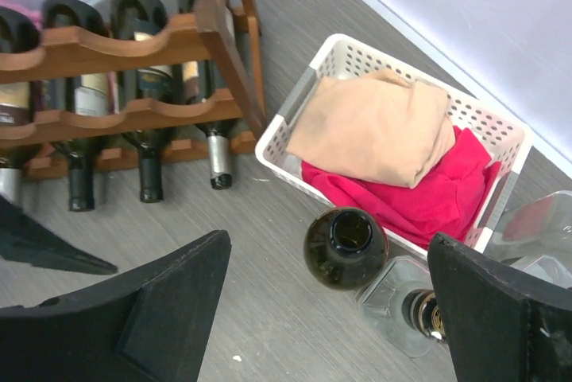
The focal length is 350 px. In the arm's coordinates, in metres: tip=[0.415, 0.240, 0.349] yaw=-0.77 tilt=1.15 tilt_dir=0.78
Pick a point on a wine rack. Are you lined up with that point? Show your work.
Wine rack: at (73, 53)
Spot straight below the gripper: (324, 251)
Gap right in the image ≈ -0.194 m
Gap up in the image ≈ 0.154 m
Image right, in the arm's axes = (cos(yaw), sin(yaw)) = (cos(-0.77), sin(-0.77)) = (0.718, -0.696)
Image up, in the arm's axes = (-sin(yaw), cos(yaw)) = (0.696, 0.718)
Move = gap right × image right + gap up × image up = -0.194 × (0.718, -0.696) + 0.154 × (0.696, 0.718) = (-0.032, 0.246) m
Target = tip + move = (0.415, 0.240) + (-0.032, 0.246) = (0.383, 0.486) m
Length of the move = √((-0.032)² + 0.246²) = 0.248 m
Lined up (within 0.02 m)? 0.248 ≥ 0.02, so no
